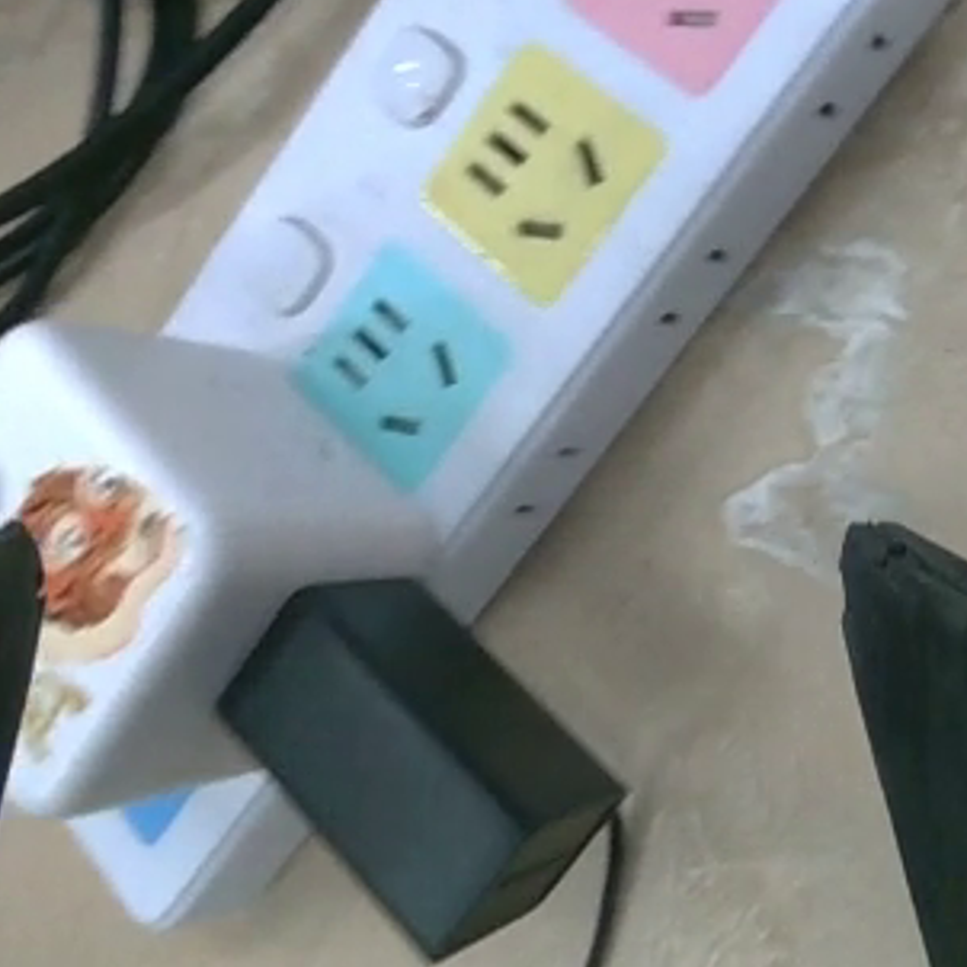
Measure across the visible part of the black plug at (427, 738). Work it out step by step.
Real span ≈ 3.5 cm
Opposite edges: (325, 841), (501, 665)
Span in the image = √((501 - 325)² + (841 - 665)²) = 249 px
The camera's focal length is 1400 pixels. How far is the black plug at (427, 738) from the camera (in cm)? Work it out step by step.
Depth = focal length × real span / span in the image = 1400 × 3.5 / 249 = 19.7 cm
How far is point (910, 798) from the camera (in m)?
0.127
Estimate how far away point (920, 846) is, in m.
0.125
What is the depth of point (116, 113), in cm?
29.6
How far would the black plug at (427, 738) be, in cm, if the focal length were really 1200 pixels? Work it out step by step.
Depth = focal length × real span / span in the image = 1200 × 3.5 / 249 = 16.9 cm
